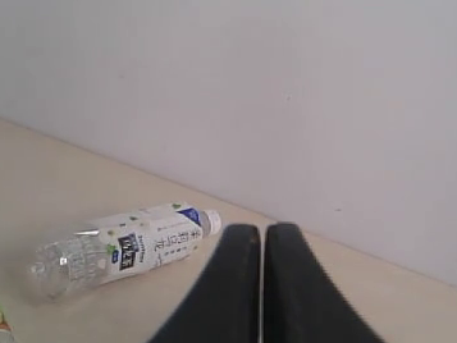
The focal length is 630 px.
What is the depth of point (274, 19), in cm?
74.8
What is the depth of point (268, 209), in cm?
82.2
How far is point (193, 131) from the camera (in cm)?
83.3
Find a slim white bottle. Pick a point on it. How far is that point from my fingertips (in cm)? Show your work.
Where the fingertips would meet: pixel (267, 270), depth: about 12.0 cm
Slim white bottle: pixel (120, 246), depth: about 61.0 cm
Forward = object depth - fingertip depth = 61.0 - 12.0 = 49.0 cm
Right of the fingertips: about -13.4 cm
Down from the fingertips: about 11.3 cm
Distance = sqrt(forward^2 + right^2 + down^2) = sqrt(49.0^2 + (-13.4)^2 + 11.3^2) = 52.0 cm
